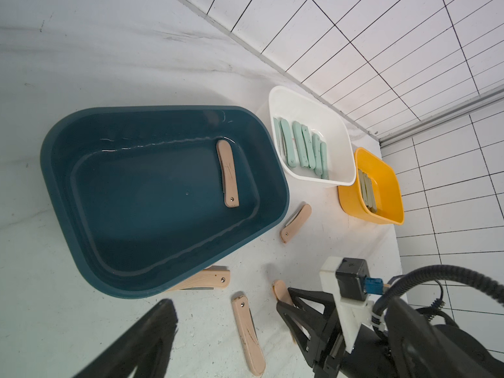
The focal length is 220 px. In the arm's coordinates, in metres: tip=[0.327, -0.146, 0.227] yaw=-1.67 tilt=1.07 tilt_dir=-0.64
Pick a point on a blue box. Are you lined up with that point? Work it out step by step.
Blue box: at (55, 150)
Where the gripper would land if it went straight down: (165, 294)
Error right in the image ≈ -0.098 m
Error up in the image ≈ 0.099 m
Image right, in the arm's axes = (cos(yaw), sin(yaw)) = (cos(-1.67), sin(-1.67)) = (-0.099, -0.995)
Image up, in the arm's axes = (-sin(yaw), cos(yaw)) = (0.995, -0.099)
Move = error right * image right + error up * image up = -0.098 * (-0.099, -0.995) + 0.099 * (0.995, -0.099) = (0.108, 0.088) m
Target = tip + move = (0.327, -0.146) + (0.108, 0.088) = (0.435, -0.058) m
Length of the move = sqrt(0.108^2 + 0.088^2) = 0.139 m
Lined up (within 0.02 m)? 0.139 >= 0.02, so no
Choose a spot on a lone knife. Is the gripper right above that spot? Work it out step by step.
Lone knife: at (228, 172)
Where the gripper would land if it went straight down: (165, 294)
Error right in the image ≈ 0.076 m
Error up in the image ≈ 0.147 m
Image right, in the arm's axes = (cos(yaw), sin(yaw)) = (cos(-1.67), sin(-1.67)) = (-0.099, -0.995)
Image up, in the arm's axes = (-sin(yaw), cos(yaw)) = (0.995, -0.099)
Move = error right * image right + error up * image up = 0.076 * (-0.099, -0.995) + 0.147 * (0.995, -0.099) = (0.139, -0.090) m
Target = tip + move = (0.327, -0.146) + (0.139, -0.090) = (0.466, -0.236) m
Length of the move = sqrt(0.139^2 + (-0.090)^2) = 0.166 m
Lined up (within 0.02 m)? 0.166 >= 0.02, so no
